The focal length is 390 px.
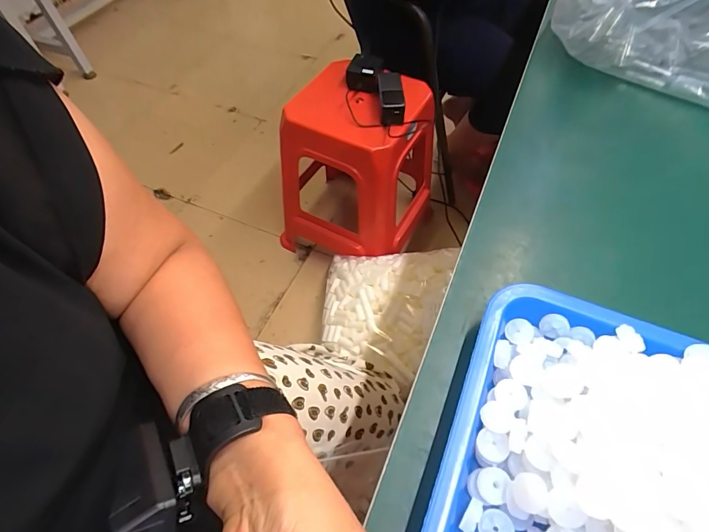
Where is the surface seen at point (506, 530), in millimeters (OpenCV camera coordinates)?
(94, 163, 243)

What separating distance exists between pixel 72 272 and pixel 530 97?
53.0cm

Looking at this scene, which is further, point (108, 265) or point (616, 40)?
point (616, 40)

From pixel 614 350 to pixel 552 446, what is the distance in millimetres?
89

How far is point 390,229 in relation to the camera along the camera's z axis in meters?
1.134

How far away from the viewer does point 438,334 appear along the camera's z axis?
0.329 metres

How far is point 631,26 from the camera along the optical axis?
0.507 meters

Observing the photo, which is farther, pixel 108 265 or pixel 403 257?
pixel 403 257

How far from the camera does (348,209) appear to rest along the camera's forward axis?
4.779 ft

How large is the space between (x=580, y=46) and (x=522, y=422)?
0.558m

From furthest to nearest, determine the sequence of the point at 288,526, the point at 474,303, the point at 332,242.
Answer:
the point at 332,242 → the point at 474,303 → the point at 288,526

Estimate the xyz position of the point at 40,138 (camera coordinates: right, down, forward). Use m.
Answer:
(-0.161, -0.066, 0.202)

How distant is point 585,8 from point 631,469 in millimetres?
596

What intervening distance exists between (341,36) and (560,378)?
2.659 meters

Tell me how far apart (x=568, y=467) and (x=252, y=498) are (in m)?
0.183

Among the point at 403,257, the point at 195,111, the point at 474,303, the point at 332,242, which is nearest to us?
the point at 474,303

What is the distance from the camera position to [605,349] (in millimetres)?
285

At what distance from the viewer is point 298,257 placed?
1.325m

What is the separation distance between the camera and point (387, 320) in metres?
0.935

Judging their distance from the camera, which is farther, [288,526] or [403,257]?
[403,257]

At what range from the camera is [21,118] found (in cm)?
19.0

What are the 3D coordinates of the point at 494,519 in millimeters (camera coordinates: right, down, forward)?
(87, 159, 245)

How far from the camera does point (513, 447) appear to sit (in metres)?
0.253
